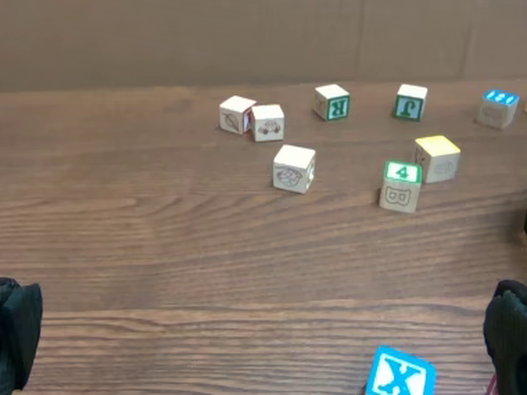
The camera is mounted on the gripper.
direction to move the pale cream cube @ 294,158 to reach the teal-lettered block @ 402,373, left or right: right
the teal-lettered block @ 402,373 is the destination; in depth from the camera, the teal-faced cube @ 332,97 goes closer
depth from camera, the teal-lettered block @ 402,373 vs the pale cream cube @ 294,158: closer
